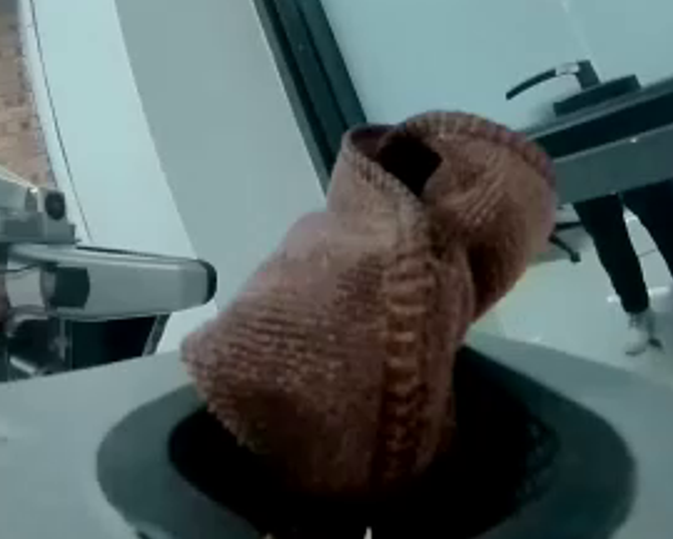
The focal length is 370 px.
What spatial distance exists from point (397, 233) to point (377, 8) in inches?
25.66

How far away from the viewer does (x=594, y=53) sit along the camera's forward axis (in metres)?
0.380

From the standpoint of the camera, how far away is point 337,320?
0.234ft

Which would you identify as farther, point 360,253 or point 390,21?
point 390,21

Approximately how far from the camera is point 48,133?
1188mm

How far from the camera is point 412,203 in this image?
0.073 meters

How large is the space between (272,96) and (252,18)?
16.8 cm

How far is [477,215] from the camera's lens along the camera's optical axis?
0.237 feet

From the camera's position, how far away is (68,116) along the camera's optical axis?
87.2cm

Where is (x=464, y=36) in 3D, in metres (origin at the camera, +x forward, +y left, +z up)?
(0.480, -0.201, 0.350)

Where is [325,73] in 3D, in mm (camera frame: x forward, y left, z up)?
(622, 26, 352)

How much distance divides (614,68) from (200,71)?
64.8cm

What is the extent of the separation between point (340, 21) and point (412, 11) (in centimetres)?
16.3

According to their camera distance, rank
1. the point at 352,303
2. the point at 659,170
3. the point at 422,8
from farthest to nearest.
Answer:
the point at 422,8
the point at 659,170
the point at 352,303

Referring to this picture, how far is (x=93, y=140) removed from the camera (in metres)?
0.747

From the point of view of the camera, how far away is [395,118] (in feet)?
2.092

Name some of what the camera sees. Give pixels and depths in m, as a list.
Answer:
- bunched brown cloth (382, 293): 0.071 m

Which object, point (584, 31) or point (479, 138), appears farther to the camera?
point (584, 31)
